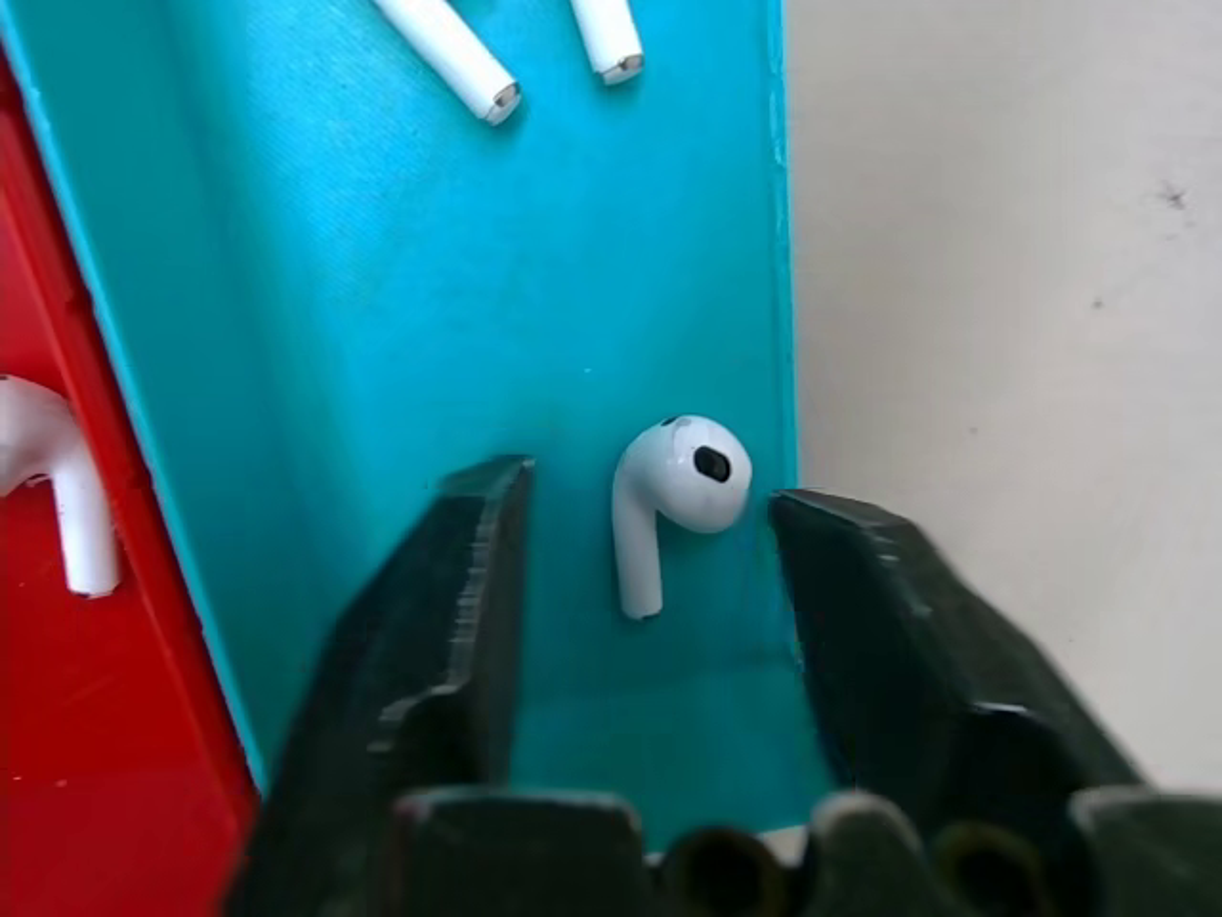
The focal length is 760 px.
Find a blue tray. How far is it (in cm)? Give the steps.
Location: (382, 287)
Endpoints: (140, 433), (794, 397)
Size in the image = sqrt((794 - 140)^2 + (433 - 397)^2) = 655 px
Physical size: about 8.1 cm
Depth = focal length * physical size / size in the image = 760 * 8.1 / 655 = 9.4 cm
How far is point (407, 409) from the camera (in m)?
0.108
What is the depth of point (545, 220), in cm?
10.1
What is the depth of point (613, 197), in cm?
10.3
